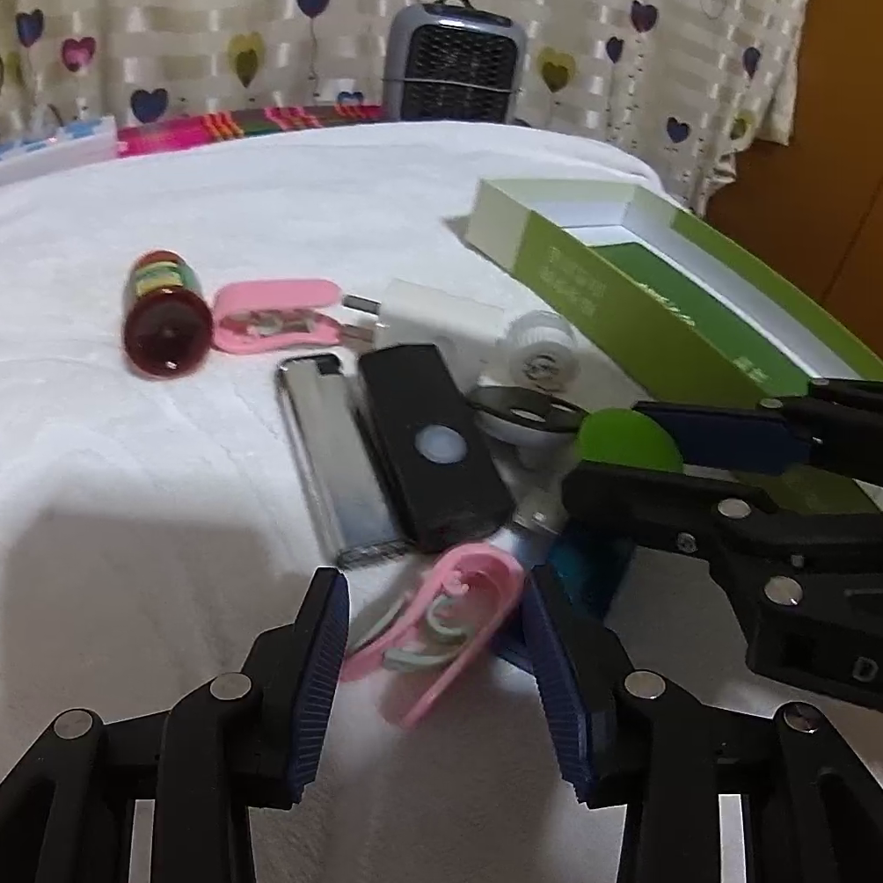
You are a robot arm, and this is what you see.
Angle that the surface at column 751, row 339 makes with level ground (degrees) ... 2
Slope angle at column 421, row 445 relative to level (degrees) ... 5
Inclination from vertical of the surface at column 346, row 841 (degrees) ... 90
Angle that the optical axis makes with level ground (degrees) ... 47
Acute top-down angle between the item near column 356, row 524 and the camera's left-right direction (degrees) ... 69
